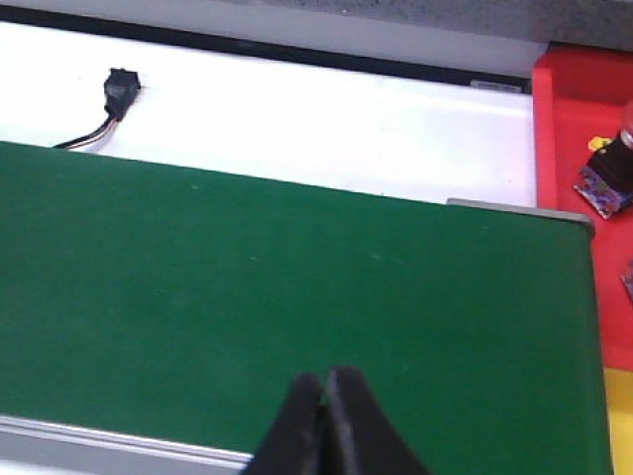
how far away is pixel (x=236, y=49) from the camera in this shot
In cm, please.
Approx. 52.9 centimetres
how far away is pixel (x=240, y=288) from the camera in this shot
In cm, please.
Approx. 32.4 centimetres
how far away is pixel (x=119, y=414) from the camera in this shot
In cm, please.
Approx. 28.7 centimetres
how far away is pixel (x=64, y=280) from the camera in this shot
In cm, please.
Approx. 32.4 centimetres
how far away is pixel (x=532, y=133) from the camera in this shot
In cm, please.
Approx. 48.7 centimetres
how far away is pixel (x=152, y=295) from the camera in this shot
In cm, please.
Approx. 32.0 centimetres
